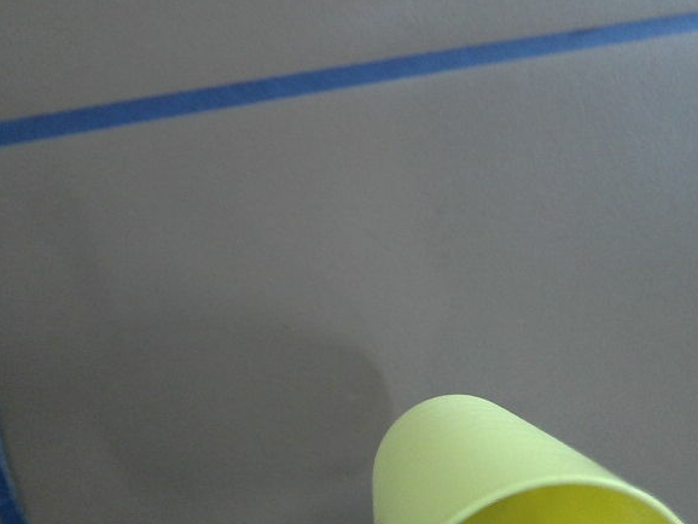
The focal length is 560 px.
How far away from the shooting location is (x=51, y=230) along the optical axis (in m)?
0.219

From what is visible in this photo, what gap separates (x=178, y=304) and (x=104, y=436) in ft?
0.189

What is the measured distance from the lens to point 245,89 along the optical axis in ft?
0.782

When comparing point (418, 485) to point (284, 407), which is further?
point (284, 407)

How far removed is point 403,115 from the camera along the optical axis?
0.828 ft

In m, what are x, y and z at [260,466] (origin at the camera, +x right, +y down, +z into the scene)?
(-0.036, 0.083, 0.229)

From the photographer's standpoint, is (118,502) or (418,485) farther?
(118,502)

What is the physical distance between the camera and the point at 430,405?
20.3cm

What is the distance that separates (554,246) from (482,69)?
0.089 meters

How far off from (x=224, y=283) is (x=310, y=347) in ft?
0.148

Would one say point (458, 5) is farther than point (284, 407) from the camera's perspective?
Yes

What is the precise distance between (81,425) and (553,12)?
0.911ft

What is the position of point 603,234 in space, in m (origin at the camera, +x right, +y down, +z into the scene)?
(0.121, -0.013, 0.269)

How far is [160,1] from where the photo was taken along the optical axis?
0.765 ft

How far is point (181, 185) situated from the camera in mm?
230

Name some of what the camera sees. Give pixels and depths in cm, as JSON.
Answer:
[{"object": "cup", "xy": [506, 482], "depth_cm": 14.8}]

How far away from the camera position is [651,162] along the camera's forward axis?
27.6 centimetres

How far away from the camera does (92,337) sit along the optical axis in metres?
0.219
